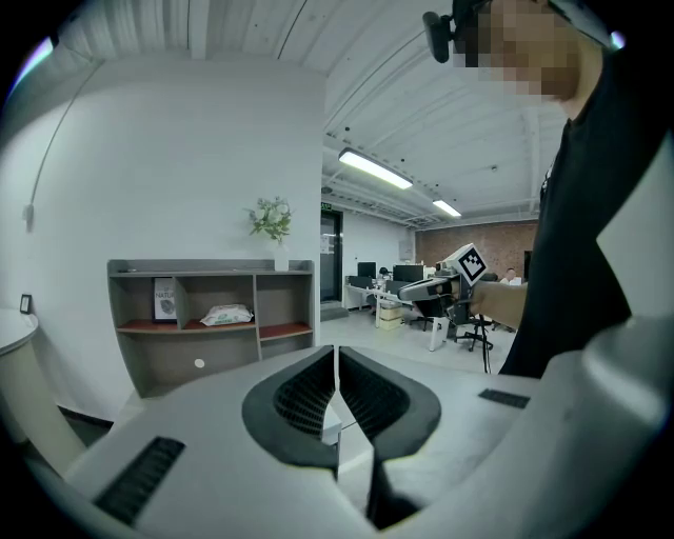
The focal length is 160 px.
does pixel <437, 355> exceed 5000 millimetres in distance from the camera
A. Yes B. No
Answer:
B.
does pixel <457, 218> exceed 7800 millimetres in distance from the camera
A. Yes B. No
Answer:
B.
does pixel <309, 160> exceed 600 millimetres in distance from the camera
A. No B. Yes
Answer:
B.
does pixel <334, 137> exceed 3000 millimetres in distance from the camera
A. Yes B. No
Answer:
B.
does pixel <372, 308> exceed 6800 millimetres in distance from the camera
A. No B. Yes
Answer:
A.
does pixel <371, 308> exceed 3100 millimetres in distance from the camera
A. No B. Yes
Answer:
B.
